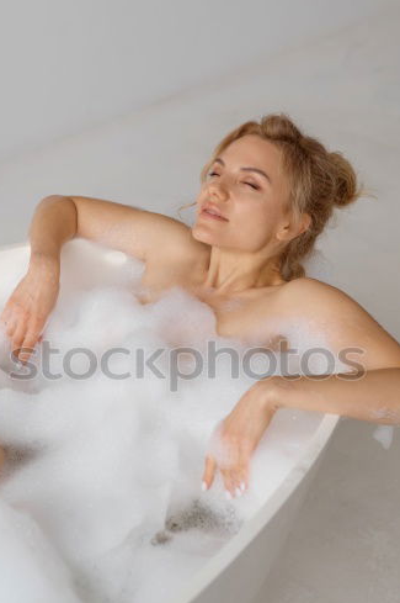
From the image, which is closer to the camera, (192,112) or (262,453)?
(262,453)

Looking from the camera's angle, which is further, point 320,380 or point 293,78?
point 293,78

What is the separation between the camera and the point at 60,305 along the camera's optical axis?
1.83 m

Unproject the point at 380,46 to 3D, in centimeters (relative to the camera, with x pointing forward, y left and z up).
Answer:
(433, -71, 100)

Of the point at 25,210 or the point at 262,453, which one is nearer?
the point at 262,453

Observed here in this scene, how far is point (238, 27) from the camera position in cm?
386

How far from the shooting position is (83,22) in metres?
3.20

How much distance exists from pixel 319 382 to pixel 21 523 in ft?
1.42

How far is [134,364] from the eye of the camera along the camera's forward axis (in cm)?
172

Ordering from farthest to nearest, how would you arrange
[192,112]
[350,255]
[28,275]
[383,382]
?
1. [192,112]
2. [350,255]
3. [28,275]
4. [383,382]

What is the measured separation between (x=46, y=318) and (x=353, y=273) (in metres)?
1.14

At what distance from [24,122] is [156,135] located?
45 centimetres

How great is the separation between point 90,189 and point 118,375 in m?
1.35

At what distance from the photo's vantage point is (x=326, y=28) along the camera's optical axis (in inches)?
171

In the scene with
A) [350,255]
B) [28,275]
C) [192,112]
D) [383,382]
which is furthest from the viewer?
[192,112]

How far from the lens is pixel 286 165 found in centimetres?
167

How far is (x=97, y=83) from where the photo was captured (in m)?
3.35

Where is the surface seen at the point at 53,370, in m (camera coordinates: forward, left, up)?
(1.78, 0.24, -0.11)

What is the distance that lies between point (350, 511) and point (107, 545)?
0.60 meters

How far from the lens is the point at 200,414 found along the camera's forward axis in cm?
163

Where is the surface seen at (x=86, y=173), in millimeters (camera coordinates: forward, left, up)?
(3080, 324, 364)

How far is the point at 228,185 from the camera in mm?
1655

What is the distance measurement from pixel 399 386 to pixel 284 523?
0.82 feet
